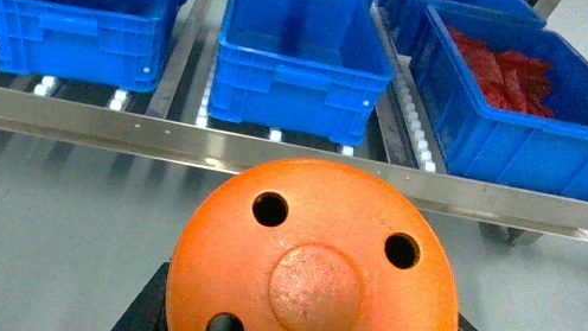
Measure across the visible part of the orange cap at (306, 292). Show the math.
Actual span ≈ 4.5 cm
Edges: (167, 292), (455, 292)
Apparent span = 455 - 167 = 288 px
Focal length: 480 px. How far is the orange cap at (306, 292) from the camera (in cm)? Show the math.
Depth = focal length × actual span / apparent span = 480 × 4.5 / 288 = 7.5 cm
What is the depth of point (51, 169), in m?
1.236
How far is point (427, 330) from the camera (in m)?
0.069
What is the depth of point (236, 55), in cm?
83.8
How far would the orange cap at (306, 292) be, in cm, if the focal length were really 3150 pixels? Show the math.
Depth = focal length × actual span / apparent span = 3150 × 4.5 / 288 = 49.2 cm
